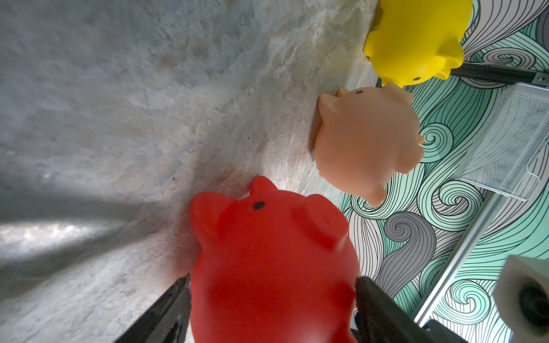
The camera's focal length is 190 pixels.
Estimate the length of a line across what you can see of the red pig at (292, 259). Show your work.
Real span ≈ 8.8 cm
Endpoints: (198, 259), (357, 259)
Span in pixels = 357 - 198 = 159 px
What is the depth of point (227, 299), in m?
0.089
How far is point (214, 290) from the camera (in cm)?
9.3
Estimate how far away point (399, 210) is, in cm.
74.1
